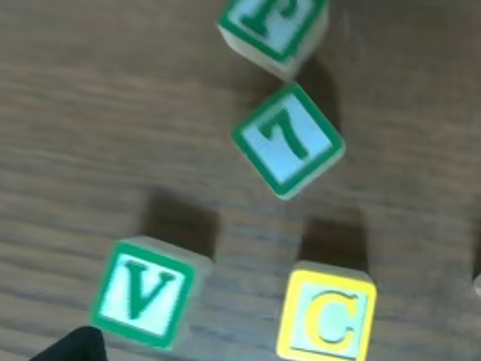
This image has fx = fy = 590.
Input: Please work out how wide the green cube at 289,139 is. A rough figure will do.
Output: 1 inch.
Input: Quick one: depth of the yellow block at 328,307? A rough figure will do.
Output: 8 inches.
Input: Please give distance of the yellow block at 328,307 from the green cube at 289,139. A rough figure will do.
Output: 2 inches.
